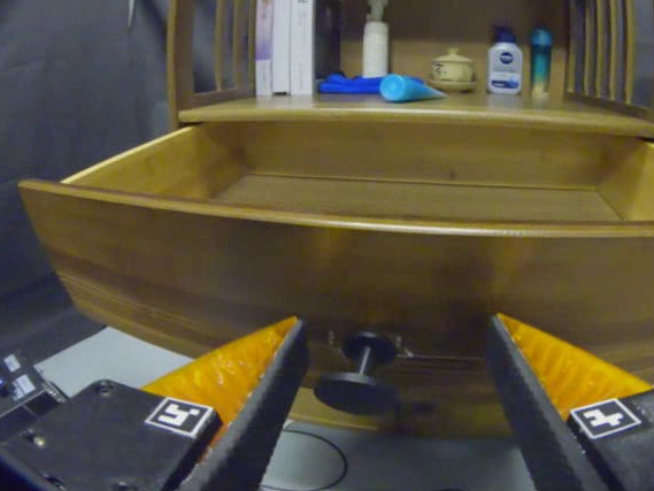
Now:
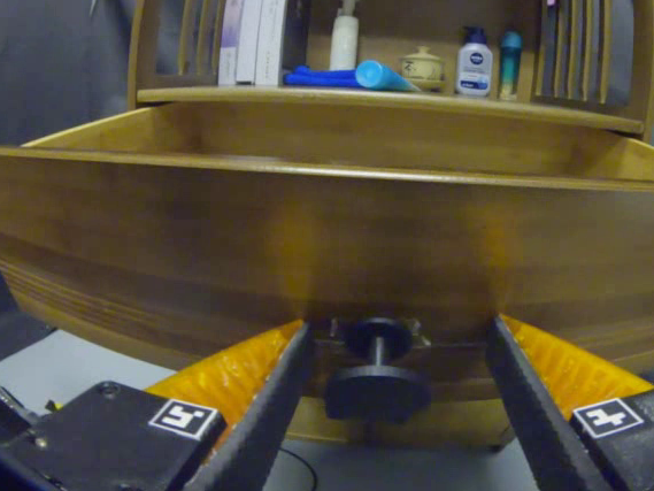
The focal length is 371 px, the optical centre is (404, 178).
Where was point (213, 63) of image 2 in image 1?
[250, 76]
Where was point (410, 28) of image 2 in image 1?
[441, 28]
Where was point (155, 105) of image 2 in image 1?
[196, 124]
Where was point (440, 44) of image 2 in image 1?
[470, 44]
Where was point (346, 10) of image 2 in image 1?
[375, 16]
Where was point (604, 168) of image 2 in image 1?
[625, 176]
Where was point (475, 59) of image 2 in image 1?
[505, 58]
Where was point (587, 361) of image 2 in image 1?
on the gripper
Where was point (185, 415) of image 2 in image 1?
on the gripper
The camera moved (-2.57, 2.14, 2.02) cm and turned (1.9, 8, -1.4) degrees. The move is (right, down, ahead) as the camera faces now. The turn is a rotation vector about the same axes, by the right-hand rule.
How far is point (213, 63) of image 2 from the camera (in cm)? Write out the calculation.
Match in image 1: (250, 76)
Lens distortion: too large to triangulate
Depth by eye ≈ 48.3 cm
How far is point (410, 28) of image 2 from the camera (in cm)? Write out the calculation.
Match in image 1: (441, 28)
Lens distortion: too large to triangulate
Depth by eye ≈ 62.7 cm
